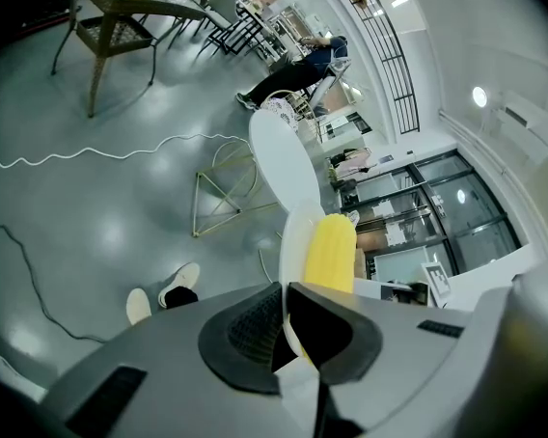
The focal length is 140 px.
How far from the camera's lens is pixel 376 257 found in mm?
3116

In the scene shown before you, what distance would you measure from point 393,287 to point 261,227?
1189 mm

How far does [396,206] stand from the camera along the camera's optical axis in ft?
10.78

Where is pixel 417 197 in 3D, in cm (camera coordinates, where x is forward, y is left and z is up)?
(296.8, -394.3, 56.3)

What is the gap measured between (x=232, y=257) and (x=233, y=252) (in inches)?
1.37

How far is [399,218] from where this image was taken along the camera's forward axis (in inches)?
122.22

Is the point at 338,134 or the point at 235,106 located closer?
the point at 235,106

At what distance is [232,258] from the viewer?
3.225ft

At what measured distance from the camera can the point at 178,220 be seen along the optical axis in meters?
0.75

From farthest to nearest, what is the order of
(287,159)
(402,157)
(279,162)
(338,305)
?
(402,157) > (287,159) > (279,162) > (338,305)

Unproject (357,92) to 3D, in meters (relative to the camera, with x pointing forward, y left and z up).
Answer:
(3.850, -3.068, 4.748)

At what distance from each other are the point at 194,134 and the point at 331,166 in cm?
446.7

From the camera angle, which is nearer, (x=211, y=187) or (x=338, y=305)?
(x=338, y=305)

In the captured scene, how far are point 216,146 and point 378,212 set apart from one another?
423.3 centimetres

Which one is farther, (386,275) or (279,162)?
(386,275)

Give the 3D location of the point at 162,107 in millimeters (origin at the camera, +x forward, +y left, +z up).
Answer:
(720, 788, 759)

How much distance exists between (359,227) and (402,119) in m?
4.05

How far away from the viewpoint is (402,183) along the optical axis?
133.85 inches

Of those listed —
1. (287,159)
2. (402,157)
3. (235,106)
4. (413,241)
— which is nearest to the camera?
(287,159)

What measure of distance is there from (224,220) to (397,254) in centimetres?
387.6

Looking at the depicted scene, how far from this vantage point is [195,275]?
722mm

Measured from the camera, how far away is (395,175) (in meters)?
3.65

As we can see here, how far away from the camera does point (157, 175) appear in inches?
26.92
